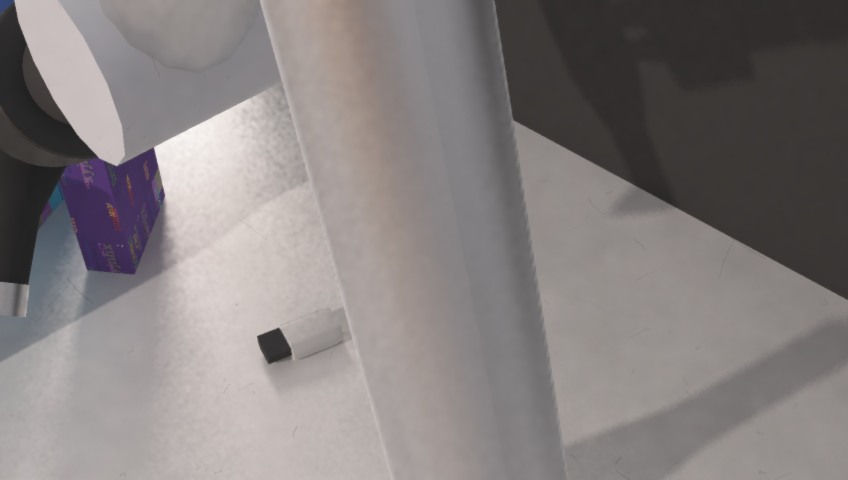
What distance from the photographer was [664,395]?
869 millimetres

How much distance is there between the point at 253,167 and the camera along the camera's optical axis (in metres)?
1.03

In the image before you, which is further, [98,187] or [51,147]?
[98,187]

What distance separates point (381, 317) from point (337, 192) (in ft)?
0.13

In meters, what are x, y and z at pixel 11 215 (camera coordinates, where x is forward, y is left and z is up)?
(0.640, 0.214, 0.013)

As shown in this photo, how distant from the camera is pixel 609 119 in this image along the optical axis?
988 mm

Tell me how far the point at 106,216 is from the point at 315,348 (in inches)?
7.18

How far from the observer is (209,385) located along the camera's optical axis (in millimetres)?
879

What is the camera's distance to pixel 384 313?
340 millimetres

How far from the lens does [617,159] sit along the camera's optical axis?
100.9cm

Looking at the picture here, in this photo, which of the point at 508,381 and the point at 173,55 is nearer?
the point at 508,381

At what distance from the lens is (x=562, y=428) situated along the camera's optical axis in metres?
0.85

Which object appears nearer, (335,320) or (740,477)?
(740,477)

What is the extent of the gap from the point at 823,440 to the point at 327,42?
65.1 cm

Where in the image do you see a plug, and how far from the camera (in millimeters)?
(301, 336), 886 millimeters

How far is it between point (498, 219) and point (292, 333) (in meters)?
0.58

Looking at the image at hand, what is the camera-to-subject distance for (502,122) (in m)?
0.32

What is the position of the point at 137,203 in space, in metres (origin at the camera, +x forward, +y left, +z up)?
(0.942, 0.219, 0.028)
